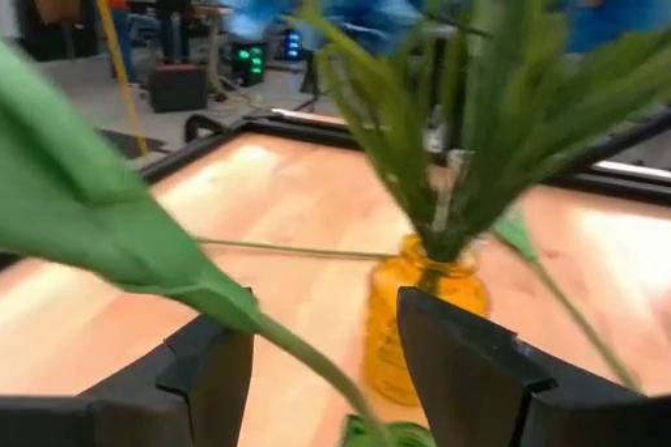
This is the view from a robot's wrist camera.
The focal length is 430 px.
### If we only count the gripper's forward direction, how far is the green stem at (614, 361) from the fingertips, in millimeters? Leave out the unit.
168

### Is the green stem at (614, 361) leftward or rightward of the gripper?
right

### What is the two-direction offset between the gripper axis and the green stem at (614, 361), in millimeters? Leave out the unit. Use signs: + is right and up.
(236, -138)

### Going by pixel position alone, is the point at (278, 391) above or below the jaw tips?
below

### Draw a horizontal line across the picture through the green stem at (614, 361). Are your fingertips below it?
no

